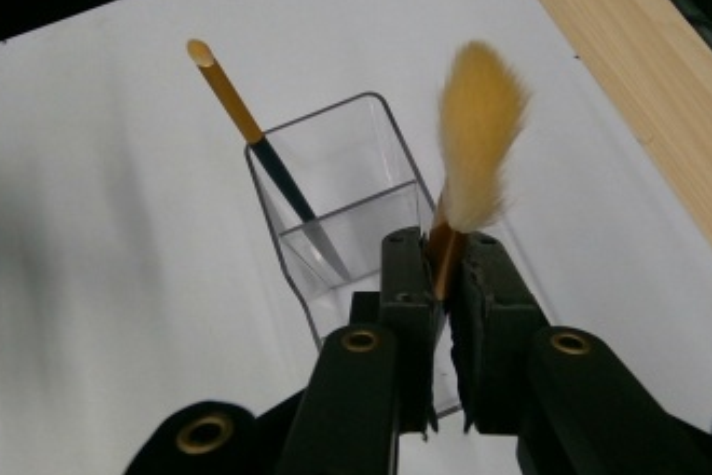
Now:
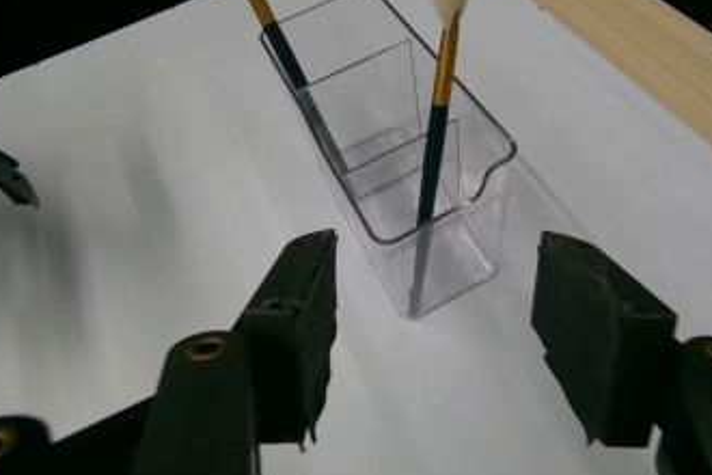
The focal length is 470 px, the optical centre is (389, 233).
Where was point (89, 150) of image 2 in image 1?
[63, 162]
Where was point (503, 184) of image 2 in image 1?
hidden
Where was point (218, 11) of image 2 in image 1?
out of view
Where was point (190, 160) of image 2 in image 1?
[172, 196]
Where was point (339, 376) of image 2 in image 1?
out of view
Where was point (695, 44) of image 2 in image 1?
out of view
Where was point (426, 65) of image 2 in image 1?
[431, 216]
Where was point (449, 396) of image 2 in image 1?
out of view
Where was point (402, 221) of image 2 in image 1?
hidden
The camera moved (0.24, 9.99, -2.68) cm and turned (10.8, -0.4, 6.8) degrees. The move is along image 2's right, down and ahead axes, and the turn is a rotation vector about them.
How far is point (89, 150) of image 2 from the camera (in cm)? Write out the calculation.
Same point in image 1: (63, 162)
Lens distortion: small
With the camera's turn undone = (63, 162) rotated by (-10.8, 0.4, -6.8) degrees = (68, 290)
Shift in y = 290 - 150 = 140 px
Pixels from centre = 290 - 233 = 57 px
Depth = (focal length * move down - pixels from centre * move ahead) / shift = (470 * 9.99 - 57 * (-2.68)) / 140 = (4695.3 - (-152.76)) / 140 = 4848.06 / 140 = 34.6 cm
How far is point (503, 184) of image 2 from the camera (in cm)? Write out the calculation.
Same point in image 1: hidden, so can't triangulate
Depth ≈ 17.7 cm
